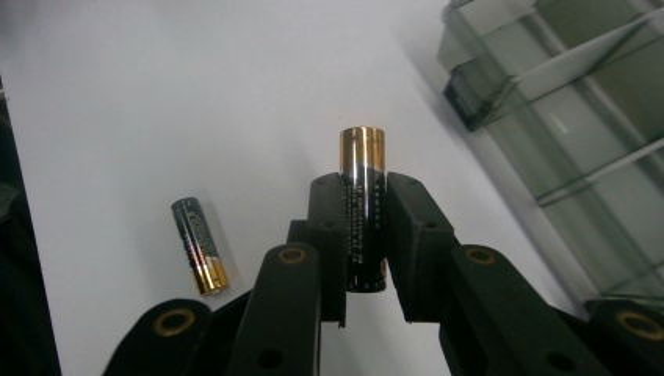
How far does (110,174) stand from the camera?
0.634 feet

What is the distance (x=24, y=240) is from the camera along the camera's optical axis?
239 millimetres

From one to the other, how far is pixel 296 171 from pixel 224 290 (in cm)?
7.1

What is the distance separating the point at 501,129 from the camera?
0.159 meters

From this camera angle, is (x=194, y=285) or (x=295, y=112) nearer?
(x=194, y=285)

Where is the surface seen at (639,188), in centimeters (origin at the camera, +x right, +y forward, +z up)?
(14.7, 16.1, -0.1)

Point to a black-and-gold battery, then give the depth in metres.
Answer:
(362, 207), 0.093 metres

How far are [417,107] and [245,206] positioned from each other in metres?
0.107

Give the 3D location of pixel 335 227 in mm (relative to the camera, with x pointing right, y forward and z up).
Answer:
(1, 73, -9)

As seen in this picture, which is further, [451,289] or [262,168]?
[262,168]

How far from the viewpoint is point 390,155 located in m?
0.180

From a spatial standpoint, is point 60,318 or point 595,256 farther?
point 60,318

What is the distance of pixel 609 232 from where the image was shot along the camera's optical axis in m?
0.125

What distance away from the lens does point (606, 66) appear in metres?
0.171

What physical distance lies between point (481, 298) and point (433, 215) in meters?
0.021

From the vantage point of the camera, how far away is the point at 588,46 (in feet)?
0.461

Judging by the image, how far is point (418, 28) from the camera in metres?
0.198

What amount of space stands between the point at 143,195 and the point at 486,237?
182mm
